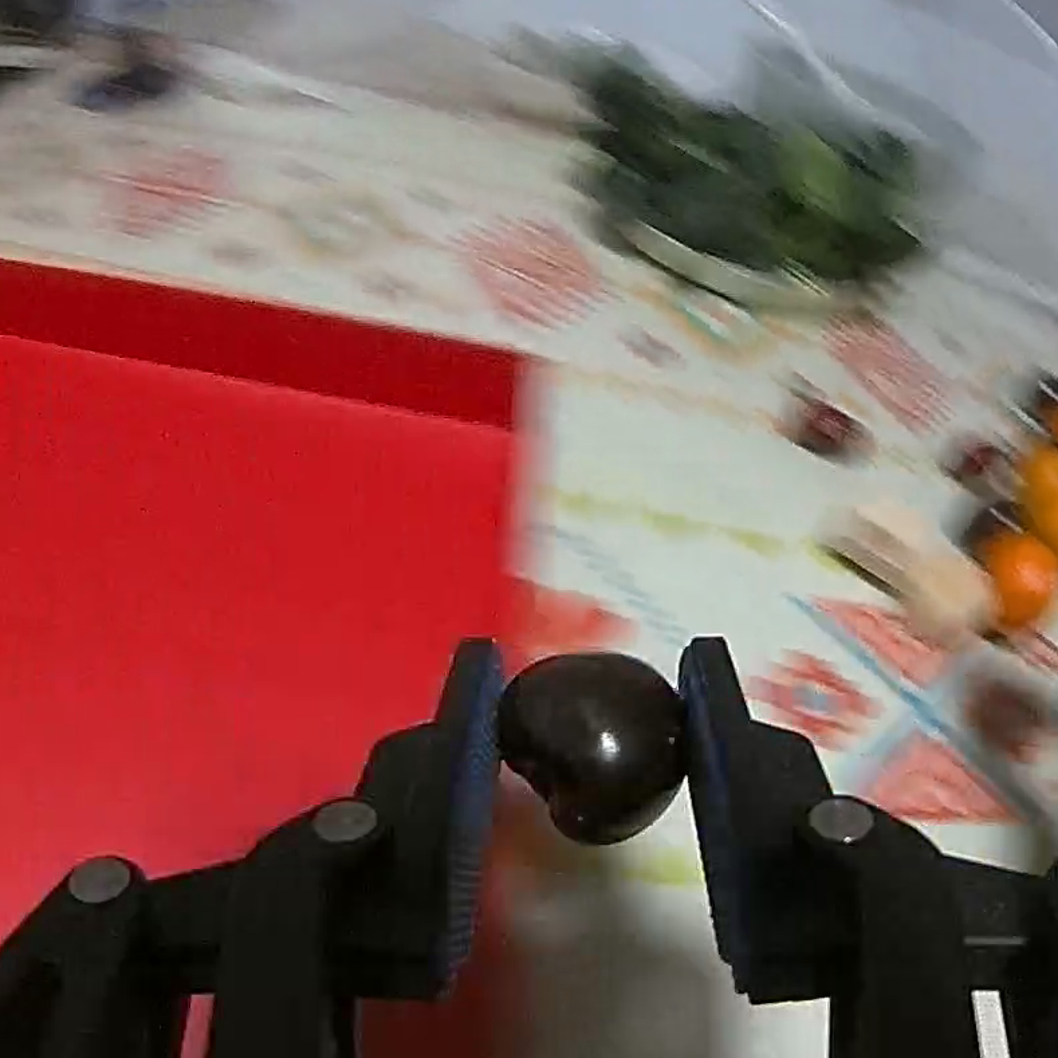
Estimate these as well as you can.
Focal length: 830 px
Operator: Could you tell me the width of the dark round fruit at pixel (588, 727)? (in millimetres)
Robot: 24 mm
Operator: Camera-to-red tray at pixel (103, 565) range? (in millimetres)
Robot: 199 mm
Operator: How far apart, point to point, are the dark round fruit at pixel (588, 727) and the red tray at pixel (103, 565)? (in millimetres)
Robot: 165 mm
